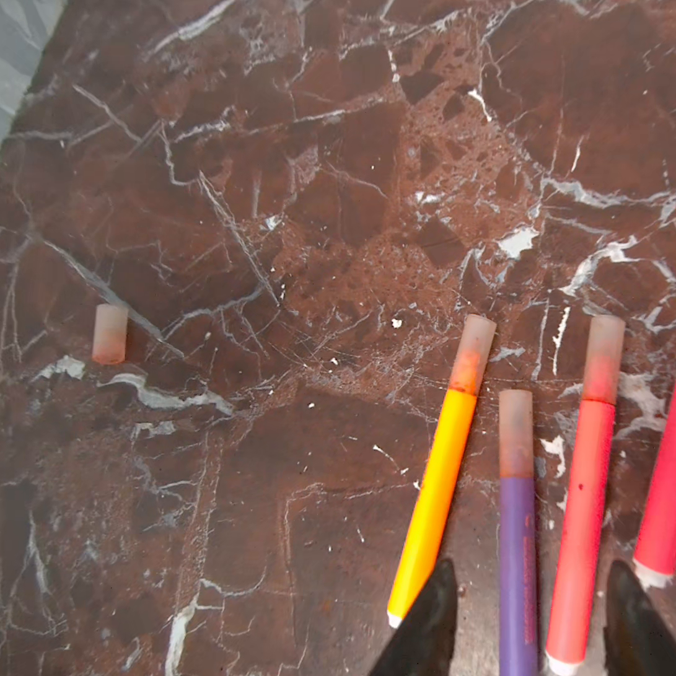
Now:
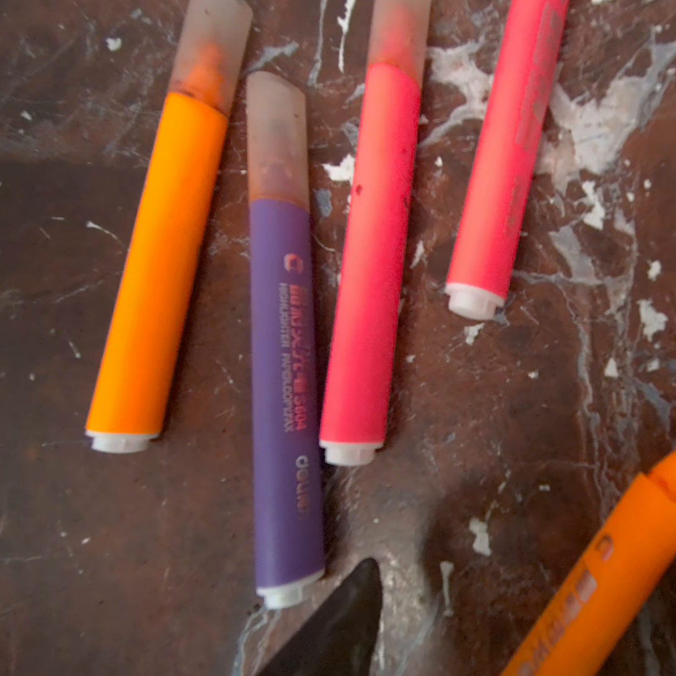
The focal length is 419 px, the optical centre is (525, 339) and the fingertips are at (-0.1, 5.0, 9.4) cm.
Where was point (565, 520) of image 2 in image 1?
out of view
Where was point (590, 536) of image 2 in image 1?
out of view
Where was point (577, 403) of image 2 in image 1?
out of view
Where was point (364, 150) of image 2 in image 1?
[580, 458]
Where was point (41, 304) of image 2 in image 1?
[339, 497]
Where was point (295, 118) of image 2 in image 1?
[528, 414]
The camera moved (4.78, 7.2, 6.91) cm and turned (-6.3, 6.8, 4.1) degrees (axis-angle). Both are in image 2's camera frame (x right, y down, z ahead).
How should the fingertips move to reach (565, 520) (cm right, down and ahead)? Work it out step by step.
Same point in image 1: out of view, so can't triangulate
Depth by eye ≈ 10.3 cm
Right of the camera ≈ 1.0 cm
Down from the camera ≈ 4.2 cm
Offset = (right, down, depth) - fingertips = (1.0, 4.2, 10.3) - (-0.1, 5.0, 9.4) = (1.1, -0.8, 0.9) cm
Between the fingers? maybe
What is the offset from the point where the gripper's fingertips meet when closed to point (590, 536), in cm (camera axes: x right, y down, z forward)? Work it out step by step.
Same point in image 1: out of view, so can't triangulate
Depth by eye ≈ 10.2 cm
Right of the camera ≈ 1.6 cm
Down from the camera ≈ 4.5 cm
Offset = (right, down, depth) - fingertips = (1.6, 4.5, 10.2) - (-0.1, 5.0, 9.4) = (1.7, -0.5, 0.8) cm
Between the fingers? maybe
